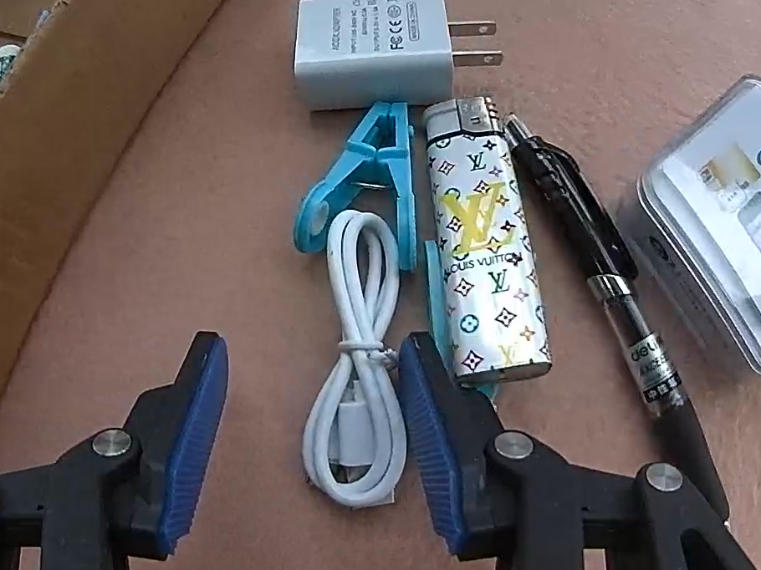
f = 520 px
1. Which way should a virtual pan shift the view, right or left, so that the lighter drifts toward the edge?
left
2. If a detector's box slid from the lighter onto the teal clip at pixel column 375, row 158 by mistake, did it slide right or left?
left
